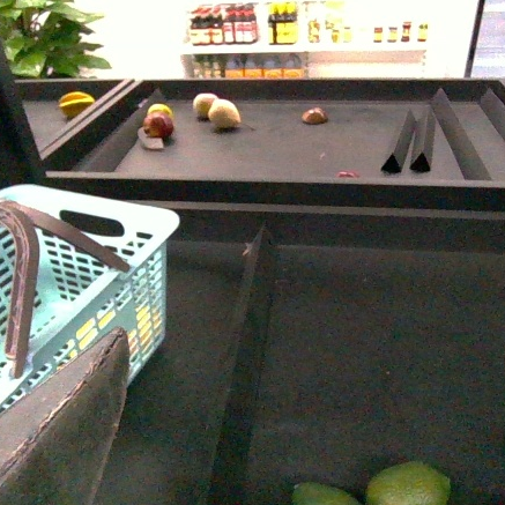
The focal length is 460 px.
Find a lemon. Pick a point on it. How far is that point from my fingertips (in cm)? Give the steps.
Where the fingertips would meet: at (316, 347), depth ~ 10.0 cm
Lemon: at (407, 489), depth ~ 42.1 cm
Ahead = object depth - fingertip depth = 42.1 - 10.0 = 32.1 cm
Right of the fingertips ~ 11.0 cm
Down from the fingertips ~ 20.4 cm
Distance = sqrt(ahead**2 + right**2 + down**2) = sqrt(32.1**2 + 11.0**2 + 20.4**2) = 39.6 cm
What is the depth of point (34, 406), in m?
0.073
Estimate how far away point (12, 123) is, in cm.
83.0
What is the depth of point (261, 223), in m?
0.841
